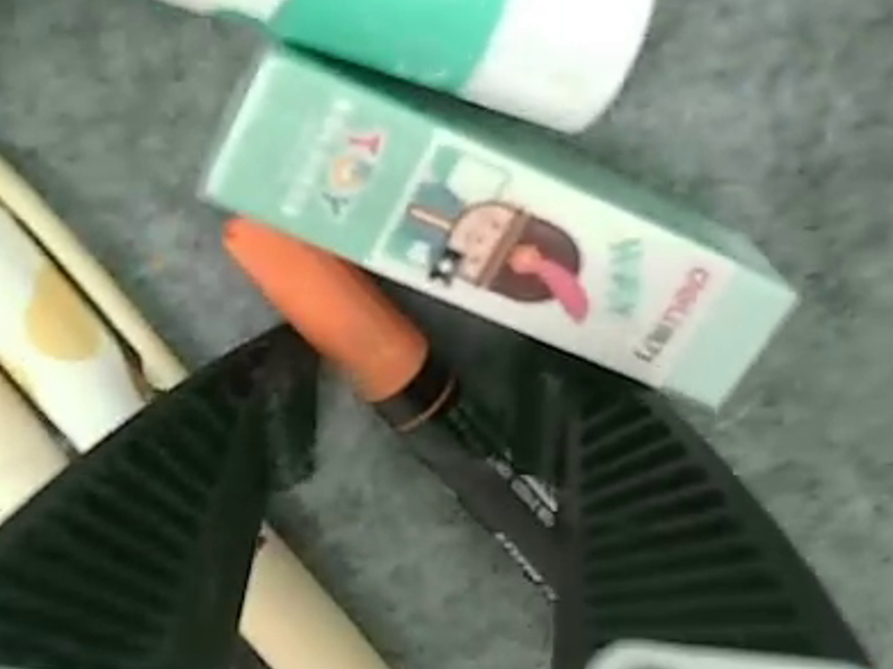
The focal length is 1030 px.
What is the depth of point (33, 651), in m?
0.080
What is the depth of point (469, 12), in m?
0.087
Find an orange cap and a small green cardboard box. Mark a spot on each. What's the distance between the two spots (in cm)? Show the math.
Orange cap: at (318, 291), depth ≈ 10.8 cm
Small green cardboard box: at (462, 204), depth ≈ 9.6 cm
Offset in the image plane ≈ 1.7 cm
Depth offset = 10.8 - 9.6 = 1.2 cm
Straight-line distance = √(offset in the image plane² + depth offset²) = √(1.7² + 1.2²) = 2.1 cm
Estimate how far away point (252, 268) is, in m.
0.109
